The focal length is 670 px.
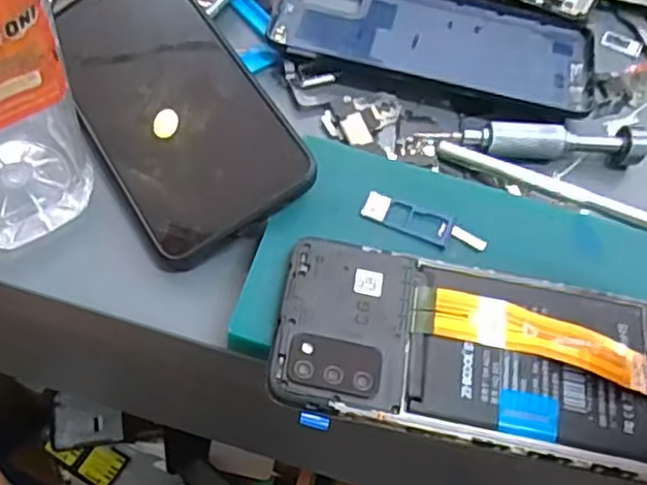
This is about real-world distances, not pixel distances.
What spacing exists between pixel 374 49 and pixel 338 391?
19.7 centimetres

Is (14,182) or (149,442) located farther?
(149,442)

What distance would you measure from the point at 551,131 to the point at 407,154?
0.066 meters

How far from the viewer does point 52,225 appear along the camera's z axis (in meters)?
0.286

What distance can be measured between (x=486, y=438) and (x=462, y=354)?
31 millimetres

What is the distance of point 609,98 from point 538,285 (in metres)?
0.141

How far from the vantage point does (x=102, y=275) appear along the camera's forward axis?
0.280 m

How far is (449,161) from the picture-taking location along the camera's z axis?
33.7cm

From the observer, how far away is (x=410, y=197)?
0.302 meters

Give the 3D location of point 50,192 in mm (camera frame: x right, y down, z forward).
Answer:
(-123, -23, 290)

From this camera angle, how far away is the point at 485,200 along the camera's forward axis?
30.7cm

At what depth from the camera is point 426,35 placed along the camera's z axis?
377mm

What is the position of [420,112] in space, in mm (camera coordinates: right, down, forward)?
(46, -63, 355)

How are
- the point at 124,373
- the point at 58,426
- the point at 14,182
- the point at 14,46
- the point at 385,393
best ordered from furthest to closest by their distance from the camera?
the point at 124,373 > the point at 58,426 > the point at 14,182 > the point at 385,393 > the point at 14,46

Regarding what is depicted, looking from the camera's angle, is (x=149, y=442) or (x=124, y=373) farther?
(x=124, y=373)

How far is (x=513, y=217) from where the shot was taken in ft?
0.998

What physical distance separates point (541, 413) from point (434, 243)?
81mm

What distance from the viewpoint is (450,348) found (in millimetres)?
258

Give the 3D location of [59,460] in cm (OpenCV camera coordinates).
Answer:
(-29.3, 24.2, 68.8)

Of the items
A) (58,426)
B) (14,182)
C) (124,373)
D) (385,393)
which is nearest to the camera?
(385,393)

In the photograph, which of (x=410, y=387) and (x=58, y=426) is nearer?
(x=410, y=387)

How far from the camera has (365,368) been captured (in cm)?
24.7
